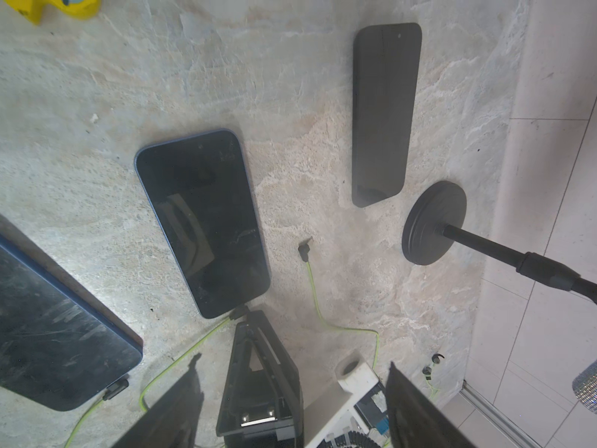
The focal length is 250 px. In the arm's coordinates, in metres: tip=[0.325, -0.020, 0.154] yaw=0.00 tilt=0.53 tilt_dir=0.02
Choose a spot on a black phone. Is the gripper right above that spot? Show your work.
Black phone: pixel (191, 170)
Where the gripper would land: (213, 232)
Error right in the image ≈ -0.008 m
Error up in the image ≈ 0.046 m
Image right, in the arm's axes = (cos(yaw), sin(yaw)) = (cos(0.00), sin(0.00)) = (1.000, 0.000)
Image up, in the arm's axes = (-sin(yaw), cos(yaw)) = (0.000, 1.000)
Move = error right × image right + error up × image up = -0.008 × (1.000, 0.000) + 0.046 × (0.000, 1.000) = (-0.008, 0.046) m
Goal = tip + move = (0.325, -0.020) + (-0.008, 0.046) = (0.317, 0.026) m
Length of the move = √((-0.008)² + 0.046²) = 0.047 m
Lined up (within 0.02 m)? 0.047 ≥ 0.02, so no
